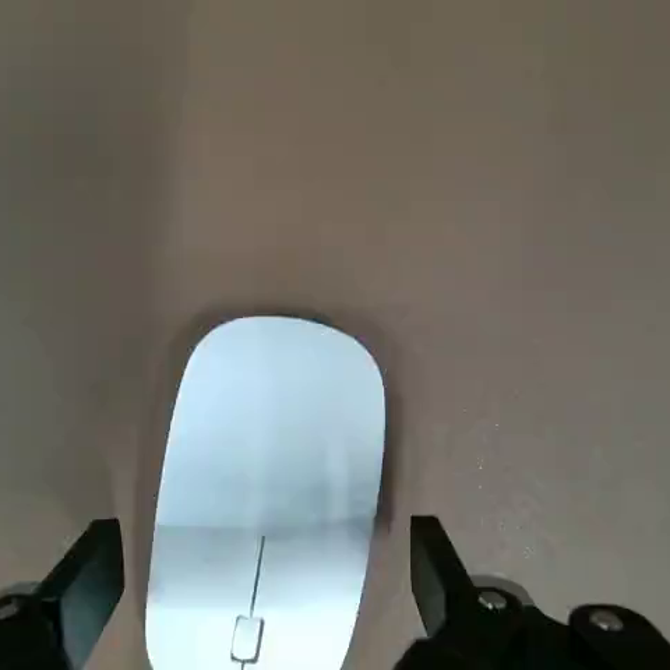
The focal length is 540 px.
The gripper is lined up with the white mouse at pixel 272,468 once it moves 0.0 inches to the right and 0.8 inches up.
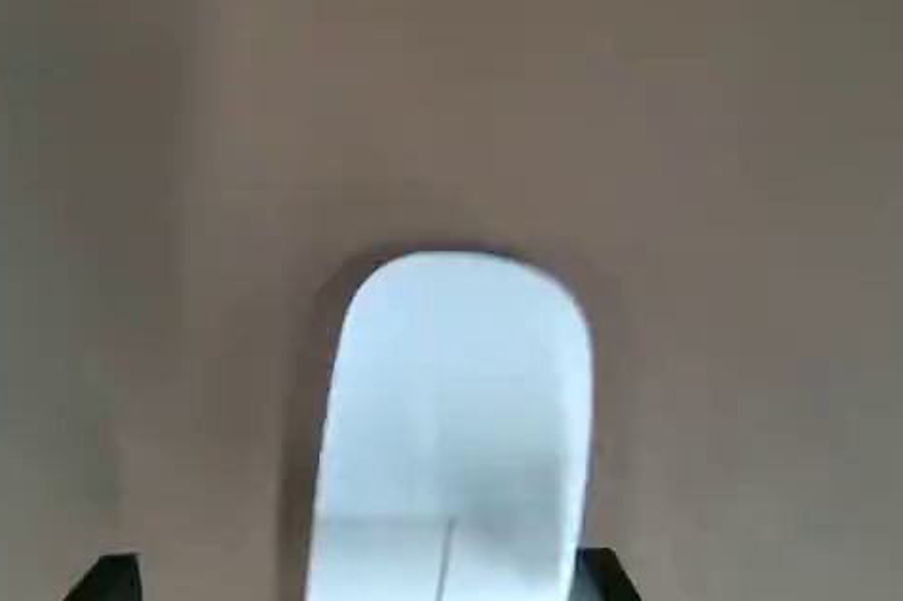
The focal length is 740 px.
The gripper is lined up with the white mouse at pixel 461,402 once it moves 0.8 inches to the right and 1.2 inches up.
